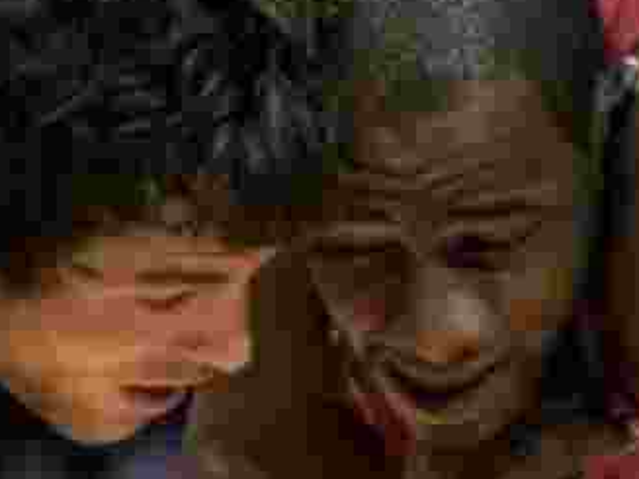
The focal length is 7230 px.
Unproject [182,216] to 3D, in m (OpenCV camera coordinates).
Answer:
(-0.12, -0.02, 6.09)

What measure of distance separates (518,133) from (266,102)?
74cm

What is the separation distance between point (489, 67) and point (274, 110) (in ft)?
2.35

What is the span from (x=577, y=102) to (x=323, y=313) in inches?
27.1

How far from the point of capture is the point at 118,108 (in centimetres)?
600

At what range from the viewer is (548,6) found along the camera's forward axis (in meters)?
6.95

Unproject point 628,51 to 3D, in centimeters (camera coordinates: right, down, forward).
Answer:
(31, -19, 736)

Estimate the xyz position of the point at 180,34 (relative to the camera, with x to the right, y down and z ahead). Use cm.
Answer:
(-12, -17, 600)

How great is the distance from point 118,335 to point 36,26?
0.39 meters

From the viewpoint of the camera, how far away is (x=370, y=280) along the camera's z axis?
703 cm

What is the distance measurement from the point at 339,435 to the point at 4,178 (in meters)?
1.88

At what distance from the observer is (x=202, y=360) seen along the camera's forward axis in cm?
637

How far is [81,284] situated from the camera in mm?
6165

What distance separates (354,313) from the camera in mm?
7064

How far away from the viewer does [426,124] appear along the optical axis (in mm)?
6759

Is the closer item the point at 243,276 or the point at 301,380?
the point at 243,276

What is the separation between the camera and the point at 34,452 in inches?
479

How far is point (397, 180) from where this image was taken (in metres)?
6.78

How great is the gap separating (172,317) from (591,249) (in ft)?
2.92
